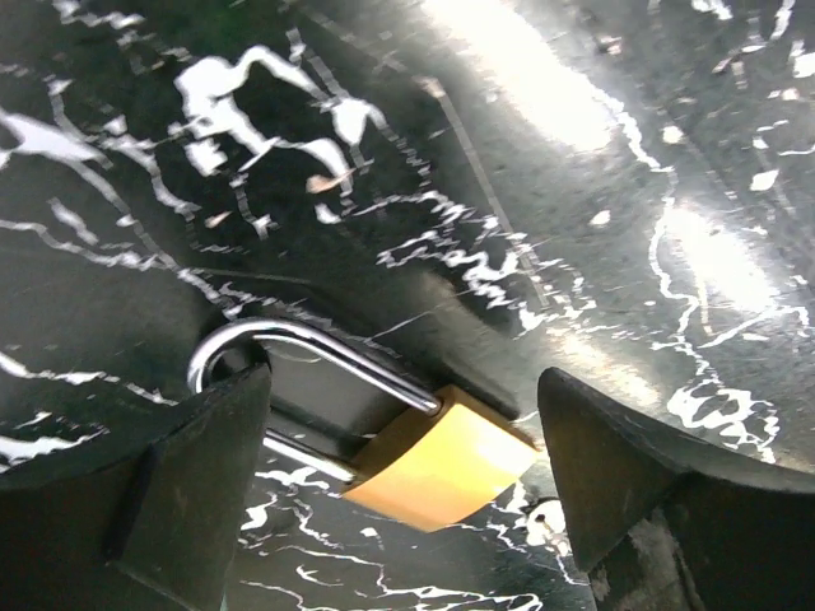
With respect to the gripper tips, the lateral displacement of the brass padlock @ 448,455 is 0.015 metres right.
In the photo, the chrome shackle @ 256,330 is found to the left of the gripper.
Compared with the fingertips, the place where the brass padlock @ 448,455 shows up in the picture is lower.
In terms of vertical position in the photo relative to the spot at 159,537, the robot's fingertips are further up.
